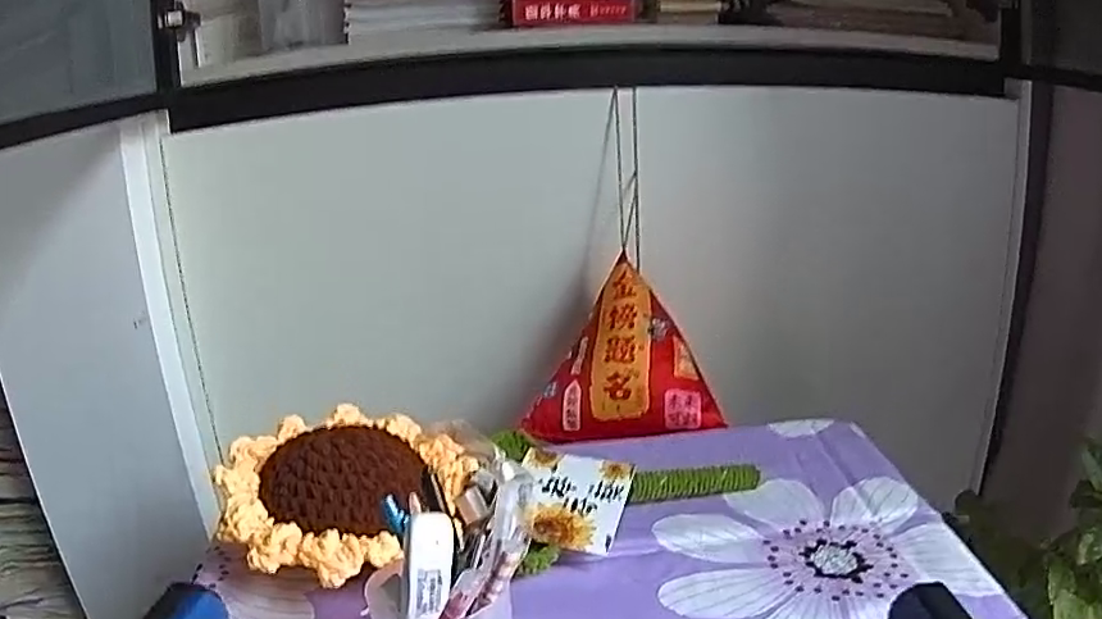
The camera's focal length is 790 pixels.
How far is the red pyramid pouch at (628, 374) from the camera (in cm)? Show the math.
Physical size ≈ 17.7 cm
Edges: (574, 342), (721, 429)
Apparent size = √((721 - 574)² + (429 - 342)²) = 171 px
Distance = focal length · physical size / apparent size = 790 · 17.7 / 171 = 81.8 cm
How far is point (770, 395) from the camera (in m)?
0.974
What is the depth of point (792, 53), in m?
0.836
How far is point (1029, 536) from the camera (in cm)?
101.9
